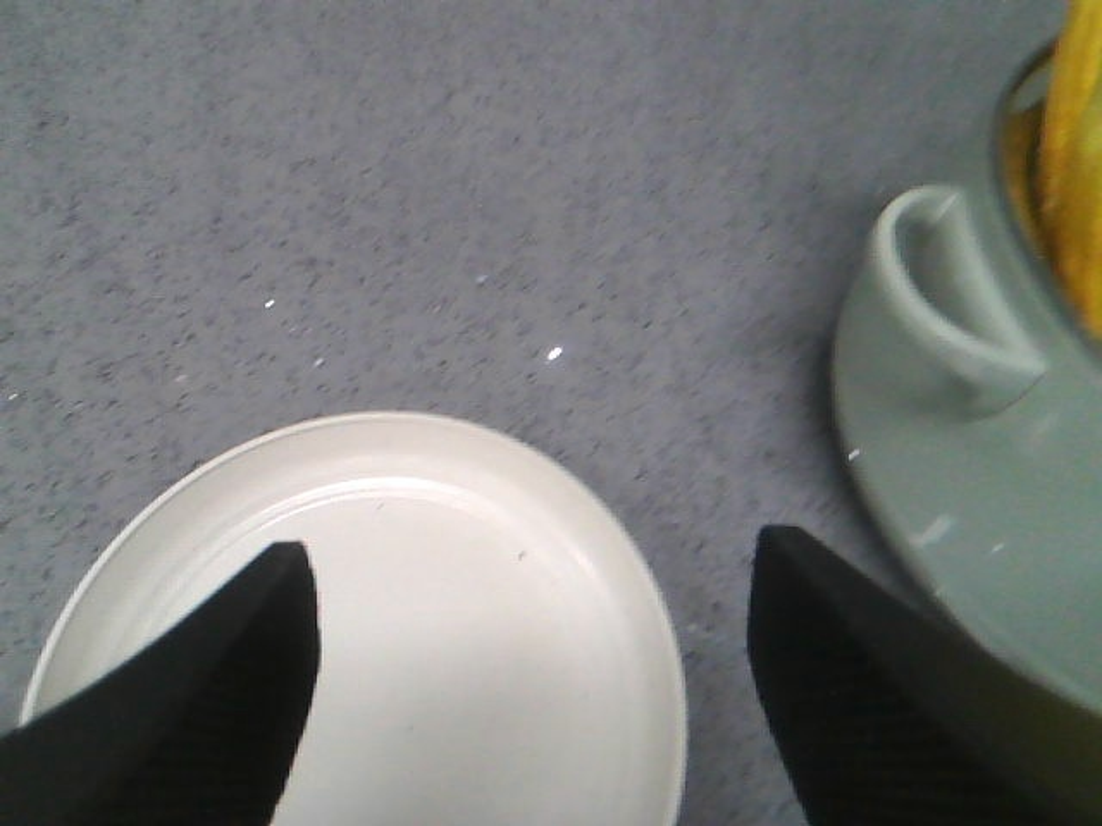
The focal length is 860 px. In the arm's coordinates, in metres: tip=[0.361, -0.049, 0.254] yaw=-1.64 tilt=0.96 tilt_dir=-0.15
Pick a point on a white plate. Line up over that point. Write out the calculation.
White plate: at (433, 690)
Spot straight below the gripper: (451, 787)
Offset right in the picture: about -0.007 m
Offset up in the picture: about 0.029 m
Picture right, in the arm's axes = (cos(yaw), sin(yaw)) = (cos(-1.64), sin(-1.64)) = (-0.069, -0.998)
Picture up, in the arm's axes = (-sin(yaw), cos(yaw)) = (0.998, -0.069)
Move = offset right * picture right + offset up * picture up = -0.007 * (-0.069, -0.998) + 0.029 * (0.998, -0.069) = (0.029, 0.005) m
Target = tip + move = (0.361, -0.049) + (0.029, 0.005) = (0.390, -0.044) m
Length of the move = sqrt(0.029^2 + 0.005^2) = 0.029 m
Lined up before moving (within 0.02 m)? 0.029 >= 0.02, so no
